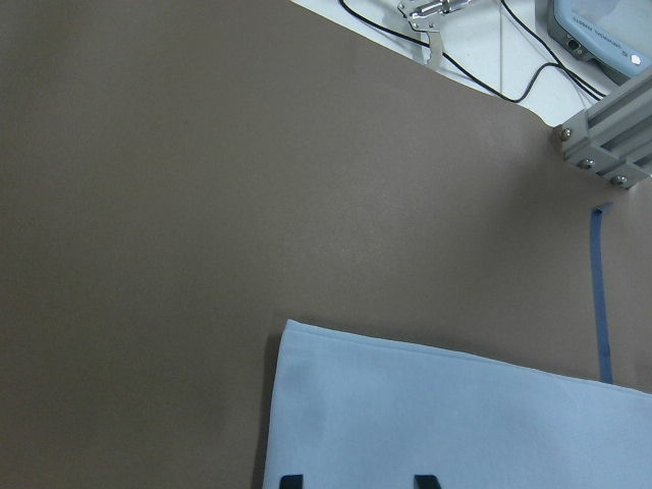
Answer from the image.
[request] Q: distance between the point at (404, 290) and the point at (179, 226), in centimetres? Reply in plain English.
[reply] roughly 12 centimeters
[request] Depth of the point at (507, 273) from the viewer, in centimetres? Reply in plain English.
[reply] Roughly 29 centimeters.
[request] Compute the depth of the point at (404, 290) in camera coordinates. In centimetres, please. Reply in plain English.
[reply] Around 25 centimeters.
[request] Depth of the point at (311, 160) from the viewer, in centimetres? Reply in plain English.
[reply] Roughly 26 centimeters from the viewpoint.
